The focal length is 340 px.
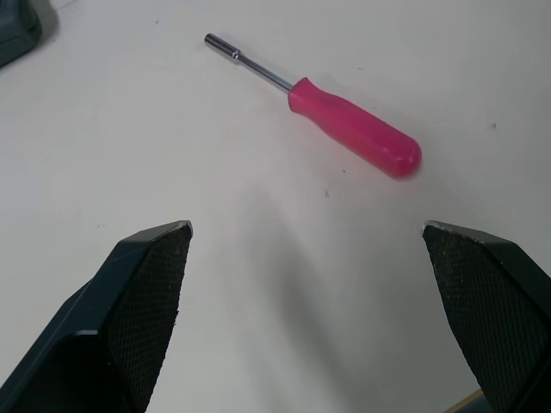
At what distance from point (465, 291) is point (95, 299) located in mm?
79

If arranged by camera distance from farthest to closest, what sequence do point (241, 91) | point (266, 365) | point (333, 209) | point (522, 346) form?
point (241, 91), point (333, 209), point (266, 365), point (522, 346)

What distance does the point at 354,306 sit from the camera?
6.30 inches

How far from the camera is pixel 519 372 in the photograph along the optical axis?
2.40 inches

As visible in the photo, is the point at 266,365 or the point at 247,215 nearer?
the point at 266,365

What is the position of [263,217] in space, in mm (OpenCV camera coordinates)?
(-7, 6, 182)

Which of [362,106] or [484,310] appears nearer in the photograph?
[484,310]

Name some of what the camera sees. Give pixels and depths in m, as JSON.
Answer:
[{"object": "pink nut driver", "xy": [354, 138], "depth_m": 0.182}]

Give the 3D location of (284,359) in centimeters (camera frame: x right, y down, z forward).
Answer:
(0.3, 7.1, 15.5)

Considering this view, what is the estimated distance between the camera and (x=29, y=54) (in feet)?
0.858

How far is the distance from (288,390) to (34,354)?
0.121 metres

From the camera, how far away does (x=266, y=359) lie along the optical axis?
6.08 inches

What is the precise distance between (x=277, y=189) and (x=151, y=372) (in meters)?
0.128

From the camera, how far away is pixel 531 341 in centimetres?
5.9

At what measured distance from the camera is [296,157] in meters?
0.195

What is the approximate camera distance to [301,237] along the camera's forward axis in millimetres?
178

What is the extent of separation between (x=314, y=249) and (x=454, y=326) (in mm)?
95

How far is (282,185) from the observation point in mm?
189
